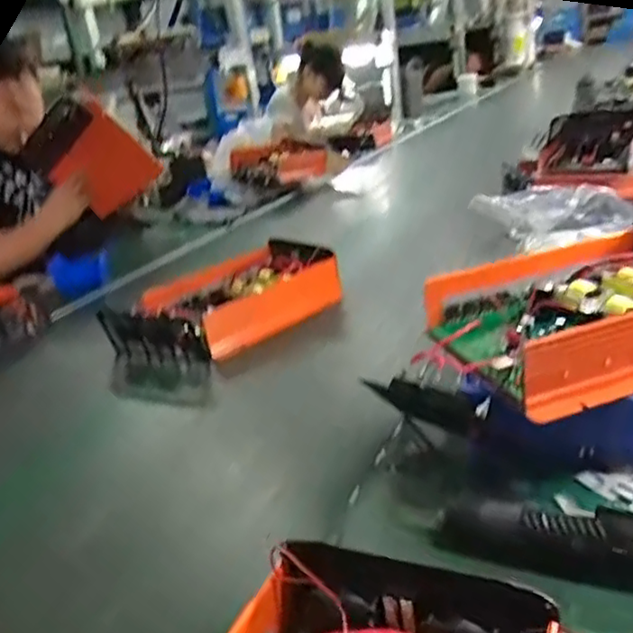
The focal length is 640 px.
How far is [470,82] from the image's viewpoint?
7.824ft

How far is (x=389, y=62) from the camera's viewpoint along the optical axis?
7.187ft

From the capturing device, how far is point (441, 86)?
109.18 inches

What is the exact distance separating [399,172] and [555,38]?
0.71 meters

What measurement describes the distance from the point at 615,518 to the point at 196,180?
1491 mm

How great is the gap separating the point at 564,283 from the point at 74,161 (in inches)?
41.70

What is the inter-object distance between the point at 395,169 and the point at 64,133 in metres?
1.44

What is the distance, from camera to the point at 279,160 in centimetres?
179.9

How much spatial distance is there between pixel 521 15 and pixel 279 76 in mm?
941

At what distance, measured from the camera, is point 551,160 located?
4.344 ft

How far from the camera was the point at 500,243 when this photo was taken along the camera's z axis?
52.70 inches

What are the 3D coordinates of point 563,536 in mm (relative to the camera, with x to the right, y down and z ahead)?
(192, 172, 497)

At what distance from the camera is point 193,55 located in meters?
1.68

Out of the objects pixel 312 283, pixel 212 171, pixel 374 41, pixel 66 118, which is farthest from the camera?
pixel 374 41

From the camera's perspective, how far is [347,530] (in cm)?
59.1

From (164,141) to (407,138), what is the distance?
964 millimetres

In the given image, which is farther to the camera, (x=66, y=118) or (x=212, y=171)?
(x=212, y=171)

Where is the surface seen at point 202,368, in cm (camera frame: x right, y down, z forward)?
(-16.9, 7.7, 94.2)

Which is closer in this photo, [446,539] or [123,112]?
[446,539]

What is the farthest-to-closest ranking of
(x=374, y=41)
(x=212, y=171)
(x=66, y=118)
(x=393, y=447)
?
(x=374, y=41) → (x=212, y=171) → (x=66, y=118) → (x=393, y=447)

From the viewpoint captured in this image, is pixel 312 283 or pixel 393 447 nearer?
pixel 393 447

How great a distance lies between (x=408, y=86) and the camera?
223.9 cm

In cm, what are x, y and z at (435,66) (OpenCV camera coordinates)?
(48.7, -102.8, 261.6)
